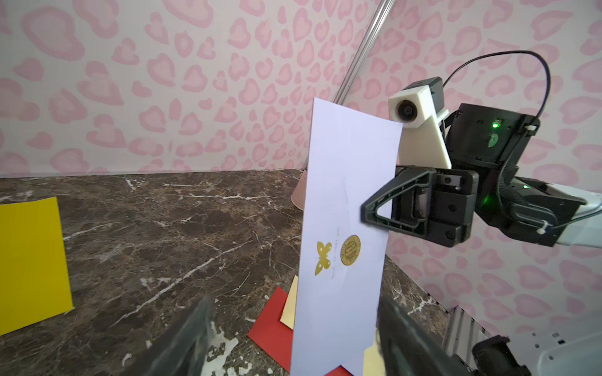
**Assuming they are the same real size, which would fill less of this camera's frame, the yellow envelope seen at (x=373, y=358) or the gold seal seen at (x=350, y=249)?**
The yellow envelope

**Which statement about distance from the camera is true: the yellow envelope seen at (x=373, y=358) is nearer or the gold seal seen at (x=350, y=249) is nearer?**
The gold seal is nearer

